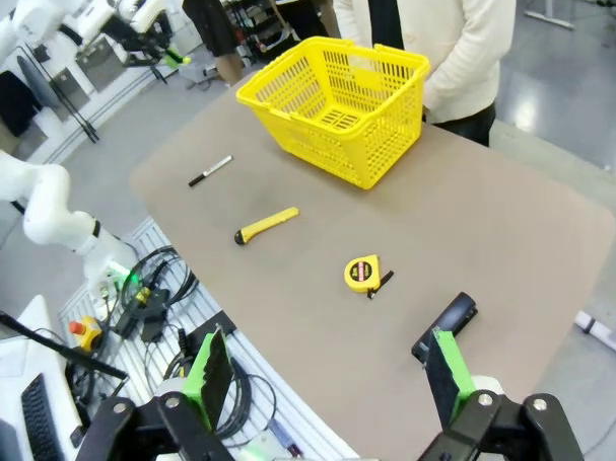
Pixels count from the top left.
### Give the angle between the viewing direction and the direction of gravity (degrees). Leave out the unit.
40

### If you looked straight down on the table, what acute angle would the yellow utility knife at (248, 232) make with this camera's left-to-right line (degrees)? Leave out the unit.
24

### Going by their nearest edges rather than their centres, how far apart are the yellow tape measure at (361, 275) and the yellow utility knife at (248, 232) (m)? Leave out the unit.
0.182

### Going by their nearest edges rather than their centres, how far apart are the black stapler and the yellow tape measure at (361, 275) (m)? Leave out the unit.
0.118

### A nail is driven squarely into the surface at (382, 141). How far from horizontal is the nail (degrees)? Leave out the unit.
8

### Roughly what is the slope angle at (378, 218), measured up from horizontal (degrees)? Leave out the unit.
0

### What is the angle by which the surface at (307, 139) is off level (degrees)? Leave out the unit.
82

